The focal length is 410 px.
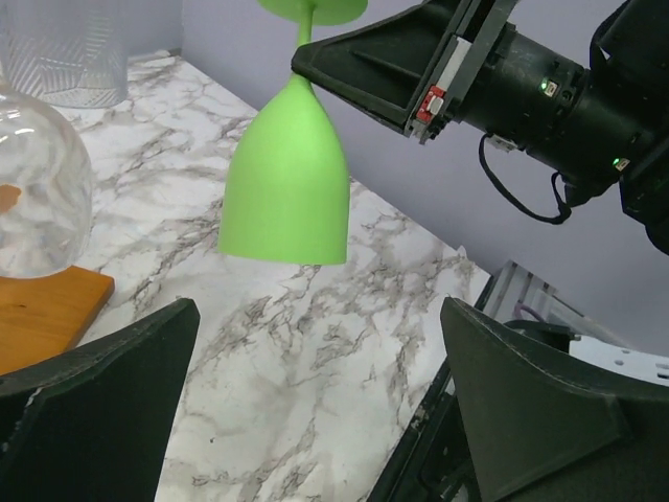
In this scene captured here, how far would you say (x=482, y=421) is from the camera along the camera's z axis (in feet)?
0.36

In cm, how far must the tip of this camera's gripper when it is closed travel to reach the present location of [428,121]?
13.7

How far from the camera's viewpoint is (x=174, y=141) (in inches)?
24.08

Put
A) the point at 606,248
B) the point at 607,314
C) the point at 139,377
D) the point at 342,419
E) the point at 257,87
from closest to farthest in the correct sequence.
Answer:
1. the point at 139,377
2. the point at 342,419
3. the point at 606,248
4. the point at 607,314
5. the point at 257,87

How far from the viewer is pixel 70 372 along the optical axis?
0.269ft

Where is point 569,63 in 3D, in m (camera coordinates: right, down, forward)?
(0.131, -0.109, 0.229)

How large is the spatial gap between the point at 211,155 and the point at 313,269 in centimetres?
24.8

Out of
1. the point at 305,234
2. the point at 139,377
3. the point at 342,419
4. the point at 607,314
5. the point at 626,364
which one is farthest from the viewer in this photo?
the point at 607,314

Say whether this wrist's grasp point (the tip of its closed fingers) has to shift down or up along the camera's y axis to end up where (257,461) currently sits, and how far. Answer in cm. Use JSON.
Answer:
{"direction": "down", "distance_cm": 16.3}

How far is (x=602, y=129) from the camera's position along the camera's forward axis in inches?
8.95

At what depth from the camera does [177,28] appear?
2.585ft

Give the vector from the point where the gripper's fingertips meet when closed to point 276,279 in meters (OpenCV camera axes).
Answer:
(-0.068, 0.010, 0.352)

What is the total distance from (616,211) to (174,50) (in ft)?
2.73

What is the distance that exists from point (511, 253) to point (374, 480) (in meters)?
0.44

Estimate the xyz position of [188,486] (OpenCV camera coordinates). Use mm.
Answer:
(-122, 188, 331)

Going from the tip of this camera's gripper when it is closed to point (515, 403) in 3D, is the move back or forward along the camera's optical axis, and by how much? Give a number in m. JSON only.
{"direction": "back", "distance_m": 0.060}

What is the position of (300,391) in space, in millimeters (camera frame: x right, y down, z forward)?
(-38, 138, 416)

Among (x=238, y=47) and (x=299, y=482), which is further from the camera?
(x=238, y=47)

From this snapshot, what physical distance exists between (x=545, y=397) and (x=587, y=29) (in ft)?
1.81

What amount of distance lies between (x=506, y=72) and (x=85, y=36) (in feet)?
0.79

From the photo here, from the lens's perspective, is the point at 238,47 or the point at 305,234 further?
the point at 238,47

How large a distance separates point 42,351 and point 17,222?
0.643 feet

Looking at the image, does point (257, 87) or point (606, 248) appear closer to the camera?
point (606, 248)

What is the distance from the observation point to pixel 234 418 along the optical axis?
378 mm

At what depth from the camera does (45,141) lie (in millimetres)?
201

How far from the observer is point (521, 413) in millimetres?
87

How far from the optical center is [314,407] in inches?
16.12
